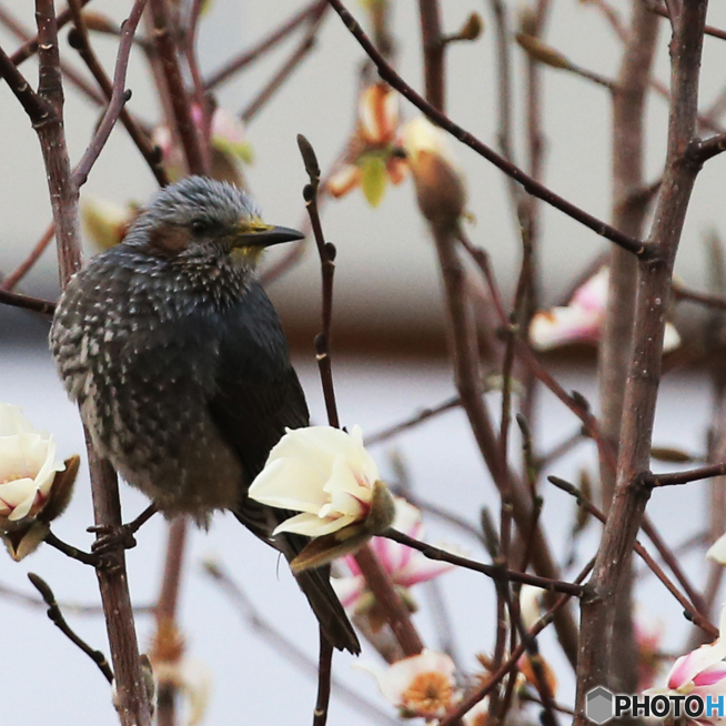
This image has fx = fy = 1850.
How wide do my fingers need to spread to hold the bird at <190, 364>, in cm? 10.9
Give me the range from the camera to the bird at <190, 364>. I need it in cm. 91.4
